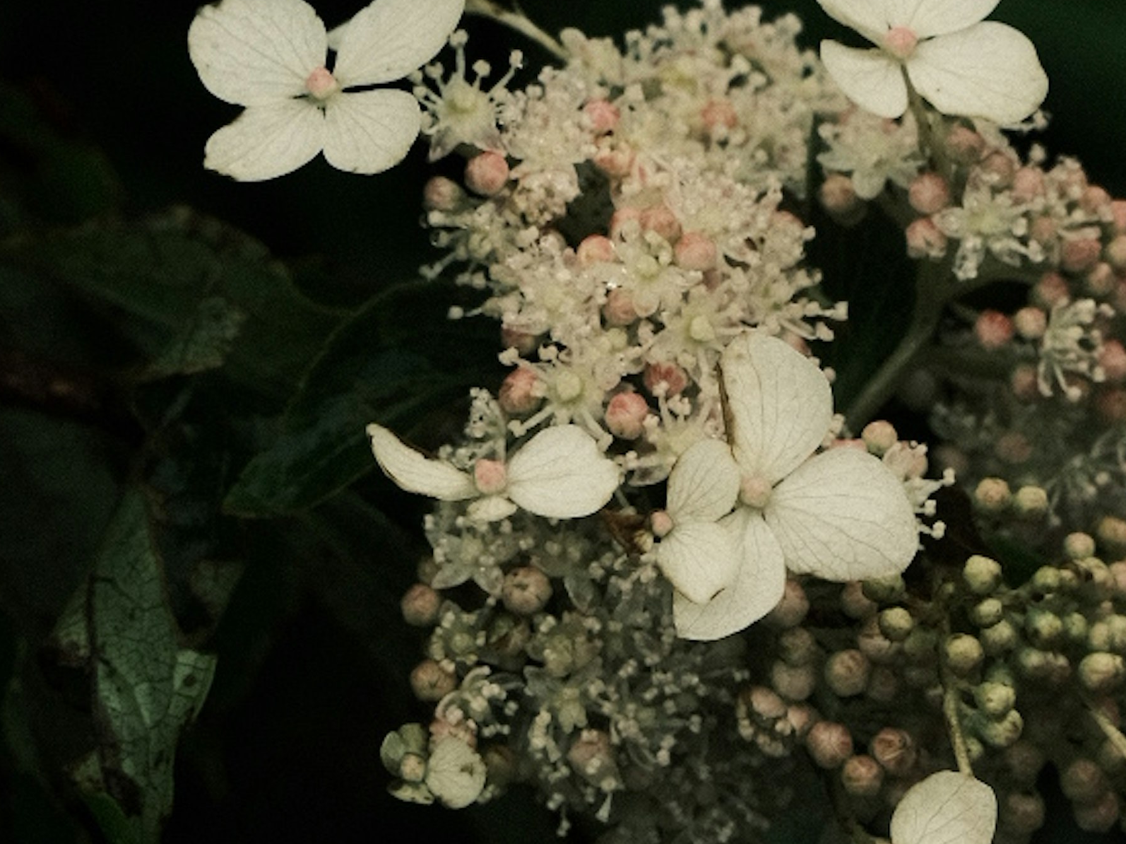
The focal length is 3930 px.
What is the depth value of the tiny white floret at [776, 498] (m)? 0.359
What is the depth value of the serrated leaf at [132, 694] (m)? 0.378
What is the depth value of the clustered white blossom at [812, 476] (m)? 0.360
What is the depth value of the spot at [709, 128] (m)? 0.394
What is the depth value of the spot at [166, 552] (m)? 0.384
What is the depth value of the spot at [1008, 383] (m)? 0.399
